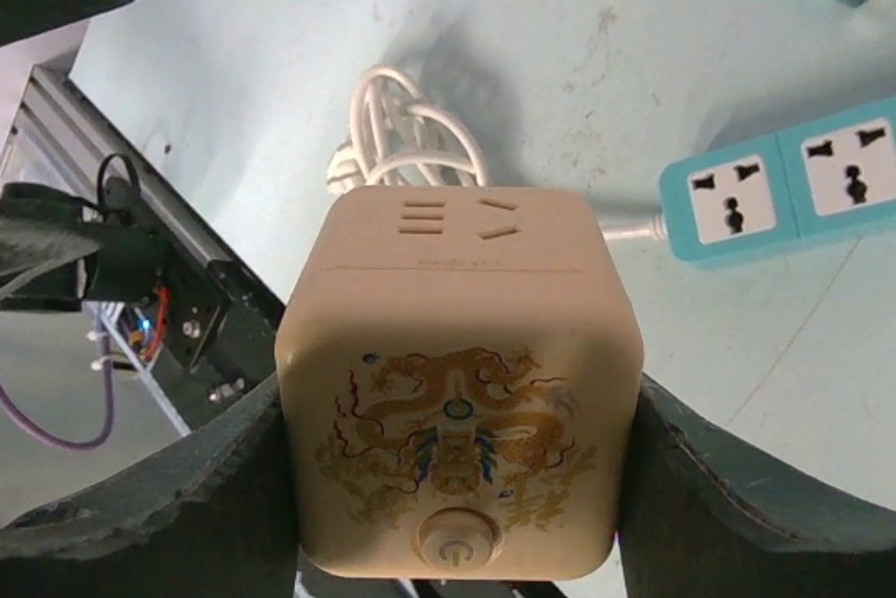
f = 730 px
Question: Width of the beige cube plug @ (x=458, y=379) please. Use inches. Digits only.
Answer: 2.1

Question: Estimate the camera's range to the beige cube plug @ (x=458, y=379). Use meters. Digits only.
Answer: 0.108

